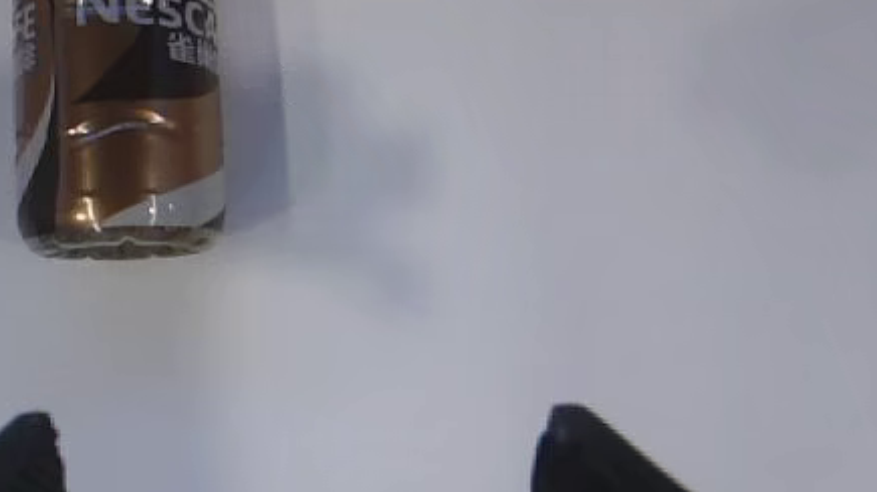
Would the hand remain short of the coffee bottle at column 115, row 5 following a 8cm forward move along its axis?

yes

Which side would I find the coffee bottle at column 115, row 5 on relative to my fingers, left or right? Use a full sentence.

The coffee bottle at column 115, row 5 lies to the gripper's left.

